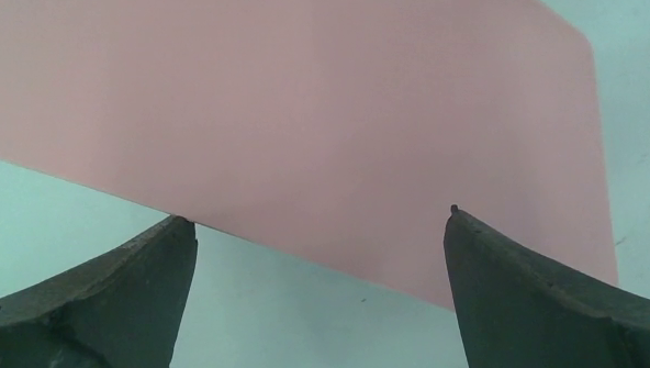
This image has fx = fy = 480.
camera to the spot at pixel (100, 332) distance pls Answer: 85mm
Farther one, the spot at pixel (489, 275) or the spot at pixel (73, 113)? Answer: the spot at pixel (73, 113)
What's the depth to the spot at pixel (294, 305)? Answer: 257mm
What's the camera's distance to the spot at pixel (83, 302)? Answer: 80mm
closest to cam between the spot at pixel (608, 55) and the spot at pixel (283, 86)? Answer: the spot at pixel (283, 86)
